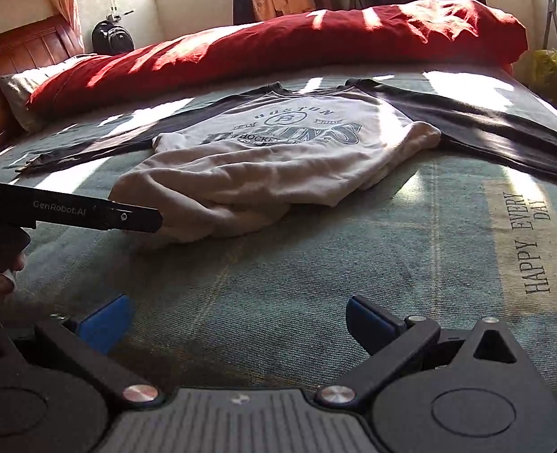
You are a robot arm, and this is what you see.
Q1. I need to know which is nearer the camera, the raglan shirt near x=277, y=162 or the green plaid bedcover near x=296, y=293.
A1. the green plaid bedcover

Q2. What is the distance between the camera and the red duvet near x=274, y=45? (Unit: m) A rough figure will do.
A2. 0.79 metres

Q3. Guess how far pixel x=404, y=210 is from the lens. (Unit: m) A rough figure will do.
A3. 0.28 metres

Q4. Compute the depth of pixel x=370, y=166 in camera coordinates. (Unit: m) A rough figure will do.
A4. 0.30 metres

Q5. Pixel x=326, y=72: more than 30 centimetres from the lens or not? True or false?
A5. true

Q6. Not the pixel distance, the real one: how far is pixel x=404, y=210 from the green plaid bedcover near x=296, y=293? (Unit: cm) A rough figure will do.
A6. 12 centimetres

